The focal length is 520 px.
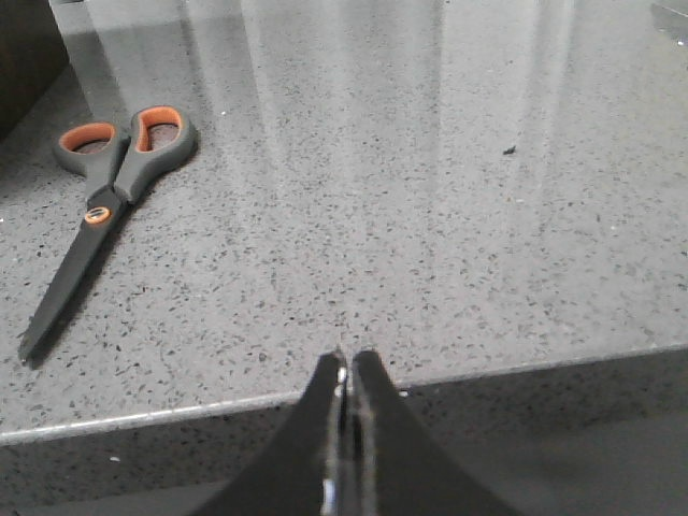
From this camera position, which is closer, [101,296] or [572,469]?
[572,469]

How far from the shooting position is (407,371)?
0.168 m

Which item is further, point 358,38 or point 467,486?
point 358,38

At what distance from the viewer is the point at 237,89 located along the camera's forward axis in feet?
1.247

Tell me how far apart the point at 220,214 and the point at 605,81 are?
0.860 feet

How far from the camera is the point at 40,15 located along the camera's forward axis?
0.401 meters

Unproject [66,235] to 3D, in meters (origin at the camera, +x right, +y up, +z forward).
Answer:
(-0.130, 0.005, 0.244)

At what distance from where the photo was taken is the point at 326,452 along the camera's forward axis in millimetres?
75

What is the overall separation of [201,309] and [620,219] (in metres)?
0.176

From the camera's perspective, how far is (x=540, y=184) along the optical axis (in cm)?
25.1

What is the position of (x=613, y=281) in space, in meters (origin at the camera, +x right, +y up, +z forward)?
(0.098, -0.013, 0.195)

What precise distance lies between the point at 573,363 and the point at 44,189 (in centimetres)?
26.5

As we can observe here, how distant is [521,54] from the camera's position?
396 millimetres

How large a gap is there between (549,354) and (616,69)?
26.9cm

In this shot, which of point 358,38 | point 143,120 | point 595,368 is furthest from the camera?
point 358,38

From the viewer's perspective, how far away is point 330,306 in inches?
7.64

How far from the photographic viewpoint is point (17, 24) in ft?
1.195

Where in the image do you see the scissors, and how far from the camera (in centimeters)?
(138, 172), 26.6 centimeters
